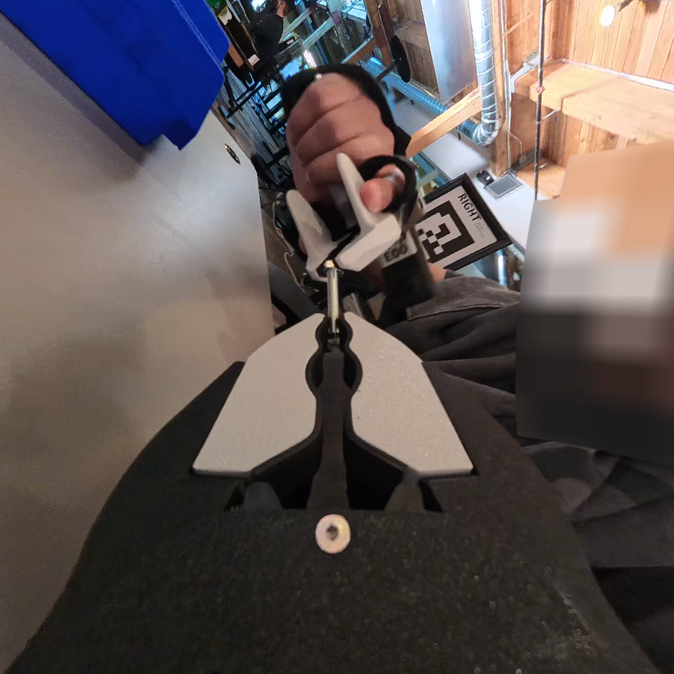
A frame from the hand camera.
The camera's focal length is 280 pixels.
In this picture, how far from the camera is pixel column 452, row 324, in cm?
42.2cm
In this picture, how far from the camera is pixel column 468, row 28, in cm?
323.9cm
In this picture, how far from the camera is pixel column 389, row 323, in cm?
44.3cm
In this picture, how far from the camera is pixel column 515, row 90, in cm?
339.3cm
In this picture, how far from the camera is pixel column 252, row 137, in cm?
388.8cm
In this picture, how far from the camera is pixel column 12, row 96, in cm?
17.1cm
